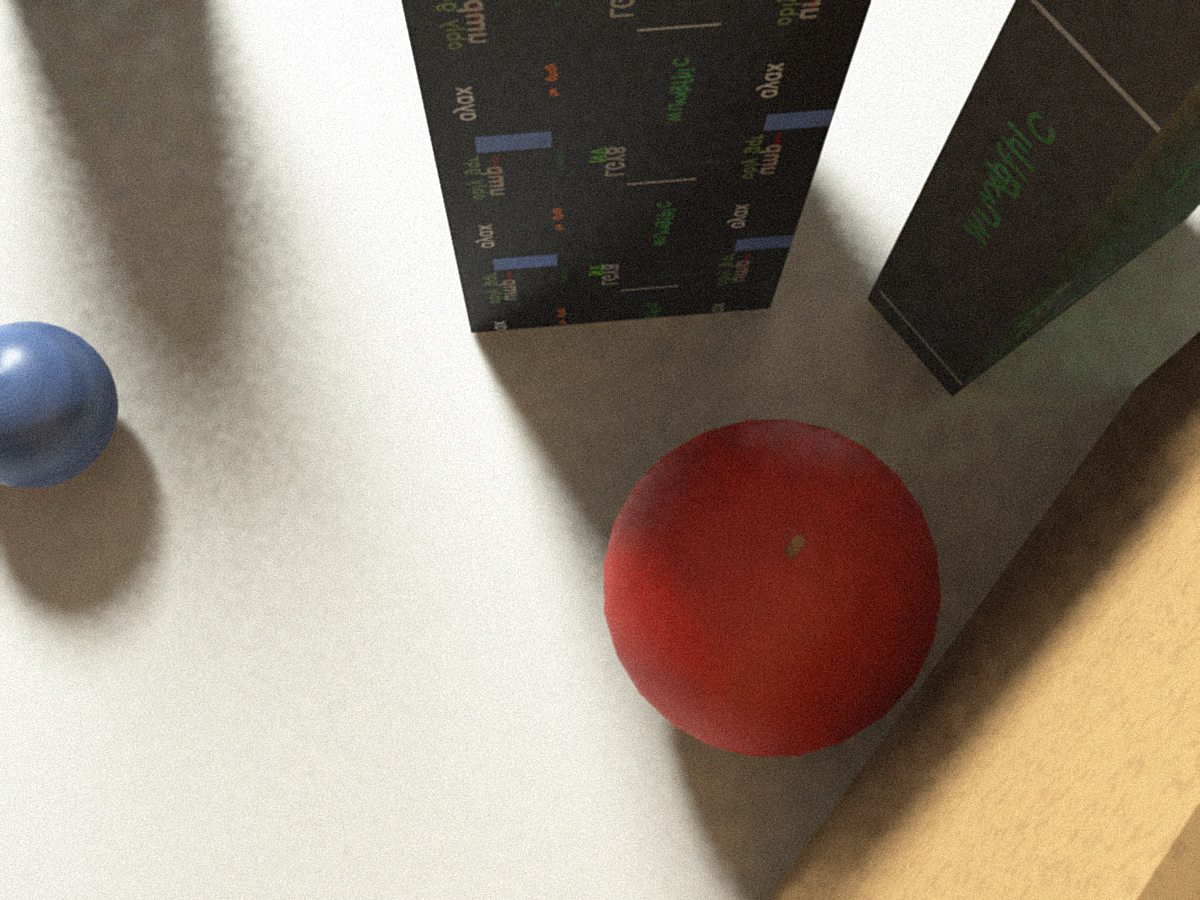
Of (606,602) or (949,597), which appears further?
(949,597)

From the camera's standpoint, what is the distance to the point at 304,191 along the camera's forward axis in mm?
376

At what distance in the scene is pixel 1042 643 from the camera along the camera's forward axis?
0.769ft

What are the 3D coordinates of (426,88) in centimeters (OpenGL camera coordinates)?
(-3.1, 6.4, -25.1)

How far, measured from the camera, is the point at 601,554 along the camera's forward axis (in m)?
0.35

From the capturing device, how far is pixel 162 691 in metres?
0.34

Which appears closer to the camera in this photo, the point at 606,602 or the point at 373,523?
the point at 606,602

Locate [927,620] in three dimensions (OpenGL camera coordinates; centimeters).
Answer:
(6.8, -3.5, -29.3)

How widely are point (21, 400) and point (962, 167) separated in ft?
0.69

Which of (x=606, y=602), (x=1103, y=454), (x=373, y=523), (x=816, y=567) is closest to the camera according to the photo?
(x=816, y=567)

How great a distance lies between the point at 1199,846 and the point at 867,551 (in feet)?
0.54

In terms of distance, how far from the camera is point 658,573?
288 mm

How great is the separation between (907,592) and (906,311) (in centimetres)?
9.3

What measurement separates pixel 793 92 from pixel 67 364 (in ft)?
0.58

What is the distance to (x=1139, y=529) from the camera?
0.23 meters

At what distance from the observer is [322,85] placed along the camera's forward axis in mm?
385

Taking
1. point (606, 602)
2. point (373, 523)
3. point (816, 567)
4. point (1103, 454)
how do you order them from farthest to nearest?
point (373, 523) → point (1103, 454) → point (606, 602) → point (816, 567)

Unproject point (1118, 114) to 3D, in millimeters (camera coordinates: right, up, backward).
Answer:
(87, 56, -237)

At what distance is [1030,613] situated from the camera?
26.7 centimetres

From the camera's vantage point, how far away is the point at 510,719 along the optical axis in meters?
0.34

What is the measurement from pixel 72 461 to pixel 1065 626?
0.23m

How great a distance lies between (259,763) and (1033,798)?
213mm

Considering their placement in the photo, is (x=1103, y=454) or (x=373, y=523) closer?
(x=1103, y=454)
